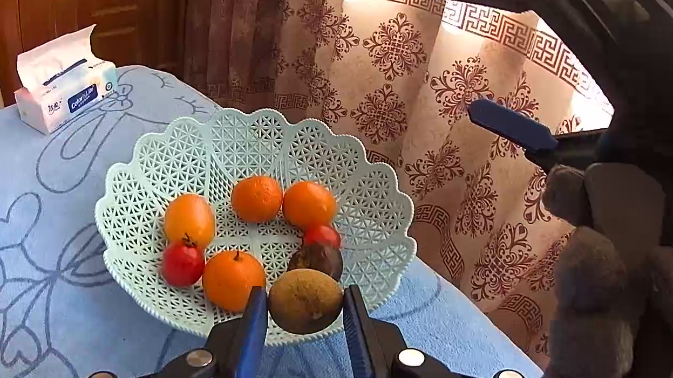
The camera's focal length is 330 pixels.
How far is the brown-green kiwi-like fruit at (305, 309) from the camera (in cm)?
12.0
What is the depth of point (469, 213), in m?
0.52
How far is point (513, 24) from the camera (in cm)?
38.9
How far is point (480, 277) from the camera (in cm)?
44.1
